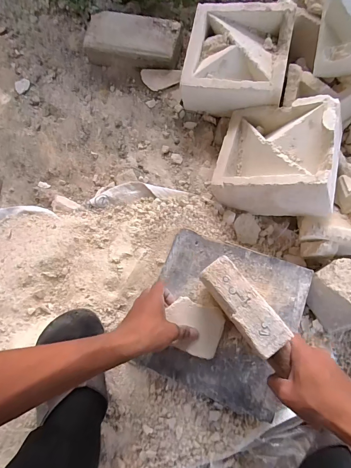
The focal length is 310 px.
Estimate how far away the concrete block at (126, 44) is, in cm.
72.6
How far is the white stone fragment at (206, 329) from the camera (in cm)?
48.4
